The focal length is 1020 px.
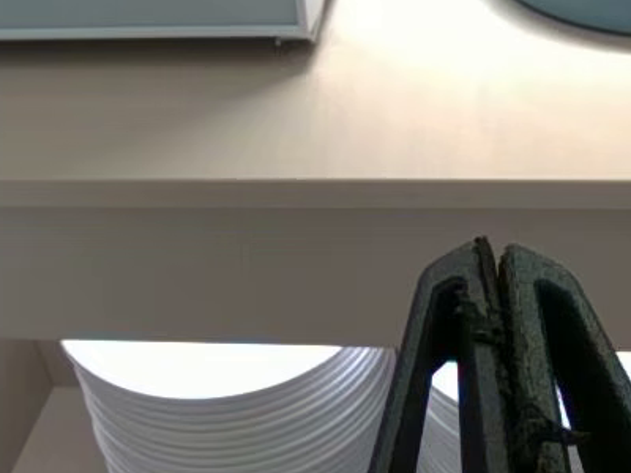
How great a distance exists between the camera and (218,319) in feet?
1.611

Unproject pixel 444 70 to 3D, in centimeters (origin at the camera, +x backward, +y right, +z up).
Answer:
(-49.2, 6.2, 7.8)

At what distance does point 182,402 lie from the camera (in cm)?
69.2

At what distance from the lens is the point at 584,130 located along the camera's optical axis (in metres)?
0.438

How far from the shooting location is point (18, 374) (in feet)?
3.296

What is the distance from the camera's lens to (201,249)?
1.519ft

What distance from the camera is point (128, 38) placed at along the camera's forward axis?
1.710 feet

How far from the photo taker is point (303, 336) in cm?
48.8

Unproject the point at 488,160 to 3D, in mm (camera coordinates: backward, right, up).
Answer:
(-427, 72, 31)

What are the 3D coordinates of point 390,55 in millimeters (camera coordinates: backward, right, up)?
(-508, 38, 86)

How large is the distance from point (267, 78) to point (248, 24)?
2.6 cm

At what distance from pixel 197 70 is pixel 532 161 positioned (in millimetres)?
178

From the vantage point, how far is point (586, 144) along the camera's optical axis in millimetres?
429

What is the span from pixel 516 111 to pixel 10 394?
2.241ft

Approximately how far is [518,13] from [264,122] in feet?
0.509

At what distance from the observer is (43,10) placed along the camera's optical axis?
0.518 m
